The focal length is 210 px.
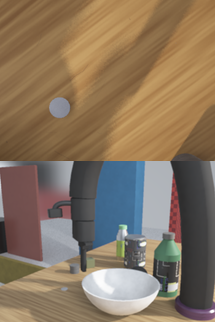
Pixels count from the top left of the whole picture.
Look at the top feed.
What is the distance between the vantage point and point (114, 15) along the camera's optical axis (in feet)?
0.64

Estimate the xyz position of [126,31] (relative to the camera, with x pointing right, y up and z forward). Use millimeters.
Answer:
(16, 43, 196)

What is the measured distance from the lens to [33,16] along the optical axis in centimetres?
19.0

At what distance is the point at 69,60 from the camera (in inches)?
7.48

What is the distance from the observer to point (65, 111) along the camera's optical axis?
18.4 centimetres

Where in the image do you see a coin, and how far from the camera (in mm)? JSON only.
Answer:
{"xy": [59, 107], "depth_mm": 184}

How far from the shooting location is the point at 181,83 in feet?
0.65

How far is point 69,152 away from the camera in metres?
0.18

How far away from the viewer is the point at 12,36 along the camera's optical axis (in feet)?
0.61

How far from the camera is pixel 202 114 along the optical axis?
19.7cm
